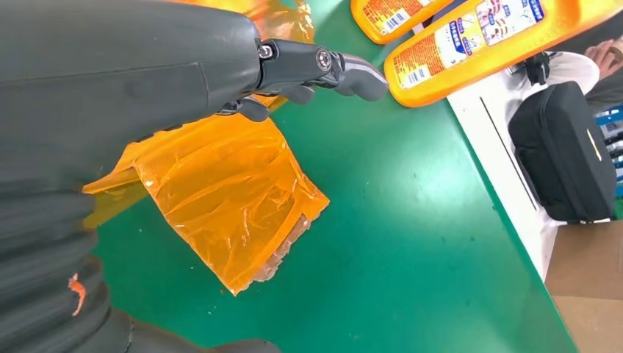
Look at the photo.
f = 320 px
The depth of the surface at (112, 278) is 8.1 inches.
